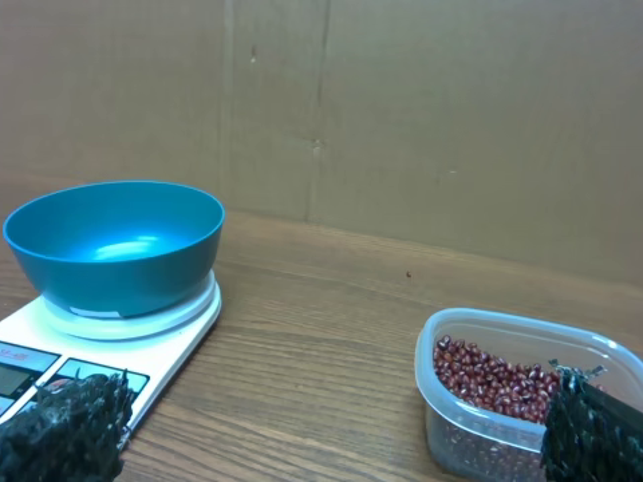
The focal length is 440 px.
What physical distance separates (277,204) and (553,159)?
1.253 feet

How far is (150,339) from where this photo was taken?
351 mm

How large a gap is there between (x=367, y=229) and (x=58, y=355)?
16.32 inches

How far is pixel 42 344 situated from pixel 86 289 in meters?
0.068

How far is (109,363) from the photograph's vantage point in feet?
1.074

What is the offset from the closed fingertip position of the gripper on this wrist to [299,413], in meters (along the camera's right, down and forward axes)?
(-0.021, 0.094, 0.232)

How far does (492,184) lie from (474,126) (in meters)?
0.079

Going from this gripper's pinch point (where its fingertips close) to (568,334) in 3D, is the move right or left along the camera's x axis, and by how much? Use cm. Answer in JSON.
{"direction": "right", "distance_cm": 18.3}

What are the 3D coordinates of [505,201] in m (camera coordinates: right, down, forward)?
(0.245, -0.053, 0.566)

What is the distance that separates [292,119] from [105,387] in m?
0.554

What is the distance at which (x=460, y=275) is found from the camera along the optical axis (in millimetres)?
540

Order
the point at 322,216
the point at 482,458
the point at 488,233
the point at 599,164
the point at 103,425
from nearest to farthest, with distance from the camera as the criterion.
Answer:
the point at 103,425, the point at 482,458, the point at 599,164, the point at 488,233, the point at 322,216

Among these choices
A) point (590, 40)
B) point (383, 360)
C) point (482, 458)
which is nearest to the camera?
point (482, 458)

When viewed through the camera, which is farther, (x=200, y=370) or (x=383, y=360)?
(x=383, y=360)

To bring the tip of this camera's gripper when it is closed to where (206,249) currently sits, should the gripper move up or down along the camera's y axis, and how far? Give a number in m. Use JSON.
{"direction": "up", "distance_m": 0.027}

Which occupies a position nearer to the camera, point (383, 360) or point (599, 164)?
point (383, 360)

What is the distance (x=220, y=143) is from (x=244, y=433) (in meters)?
0.450

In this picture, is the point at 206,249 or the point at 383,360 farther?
the point at 383,360

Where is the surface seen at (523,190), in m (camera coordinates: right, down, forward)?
(0.264, -0.066, 0.555)

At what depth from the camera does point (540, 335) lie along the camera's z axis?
32.4 cm

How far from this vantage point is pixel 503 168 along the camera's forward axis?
21.73 inches

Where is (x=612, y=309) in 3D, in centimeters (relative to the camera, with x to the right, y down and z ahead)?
(34.4, 8.2, 49.4)

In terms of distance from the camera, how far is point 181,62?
616 millimetres

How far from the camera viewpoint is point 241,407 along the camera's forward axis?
0.327 m

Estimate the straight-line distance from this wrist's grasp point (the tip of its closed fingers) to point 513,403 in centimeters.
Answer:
25.8

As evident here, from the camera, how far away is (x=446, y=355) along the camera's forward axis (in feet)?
1.041

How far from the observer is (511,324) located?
1.075 feet
